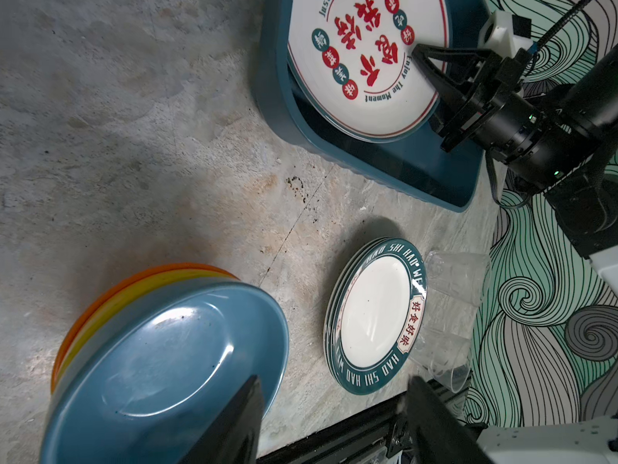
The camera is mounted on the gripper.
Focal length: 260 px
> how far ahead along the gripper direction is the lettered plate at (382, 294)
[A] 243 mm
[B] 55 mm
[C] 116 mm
A
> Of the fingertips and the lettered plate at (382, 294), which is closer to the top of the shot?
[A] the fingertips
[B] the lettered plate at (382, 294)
B
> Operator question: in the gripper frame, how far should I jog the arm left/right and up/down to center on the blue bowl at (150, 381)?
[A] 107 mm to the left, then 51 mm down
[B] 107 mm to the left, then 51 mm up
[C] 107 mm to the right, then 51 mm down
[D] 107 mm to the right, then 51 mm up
A
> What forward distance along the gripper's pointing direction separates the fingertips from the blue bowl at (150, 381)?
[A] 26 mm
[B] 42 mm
B
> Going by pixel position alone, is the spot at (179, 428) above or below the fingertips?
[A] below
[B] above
A
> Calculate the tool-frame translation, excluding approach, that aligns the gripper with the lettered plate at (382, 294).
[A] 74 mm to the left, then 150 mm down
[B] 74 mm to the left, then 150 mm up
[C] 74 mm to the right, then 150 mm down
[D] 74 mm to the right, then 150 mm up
C
